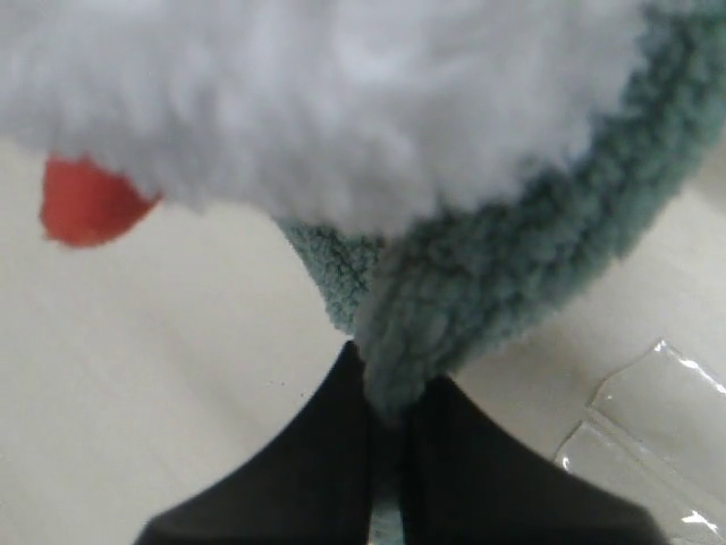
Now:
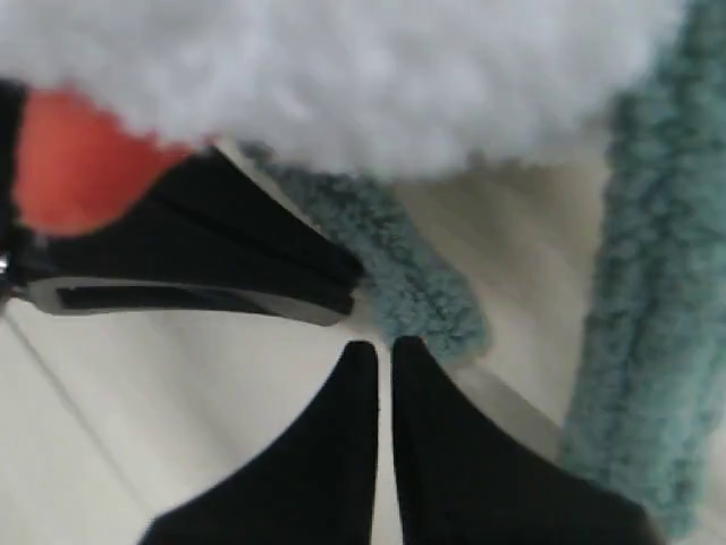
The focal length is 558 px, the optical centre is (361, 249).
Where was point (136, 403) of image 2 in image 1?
[109, 352]
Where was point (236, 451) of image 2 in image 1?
[210, 400]
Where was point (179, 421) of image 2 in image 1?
[153, 371]
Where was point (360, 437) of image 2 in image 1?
on the gripper
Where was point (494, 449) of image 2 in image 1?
on the gripper
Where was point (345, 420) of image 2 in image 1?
on the gripper
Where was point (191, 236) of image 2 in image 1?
moved
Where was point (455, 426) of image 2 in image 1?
on the gripper
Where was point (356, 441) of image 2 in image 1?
on the gripper
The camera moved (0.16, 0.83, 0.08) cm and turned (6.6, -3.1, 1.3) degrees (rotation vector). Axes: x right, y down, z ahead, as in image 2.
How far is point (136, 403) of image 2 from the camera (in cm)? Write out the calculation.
Match in image 1: (109, 352)
Lens distortion: small
Corrected for the turn = (109, 352) rotated by (-6.6, 3.1, -1.3) degrees = (141, 423)
Shift in y = 423 - 403 = 20 px
Pixels from centre = 423 - 249 = 174 px
Depth = (focal length · move down - pixels from centre · move ahead) / shift = (558 · 0.83 - 174 · 0.08) / 20 = (463.14 - 13.92) / 20 = 449.22 / 20 = 22.5 cm
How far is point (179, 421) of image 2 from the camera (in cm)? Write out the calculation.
Match in image 1: (153, 371)
Lens distortion: small
Corrected for the turn = (153, 371) rotated by (-6.6, 3.1, -1.3) degrees = (184, 442)
Shift in y = 442 - 421 = 21 px
Pixels from centre = 442 - 249 = 193 px
Depth = (focal length · move down - pixels from centre · move ahead) / shift = (558 · 0.83 - 193 · 0.08) / 21 = (463.14 - 15.44) / 21 = 447.7 / 21 = 21.3 cm
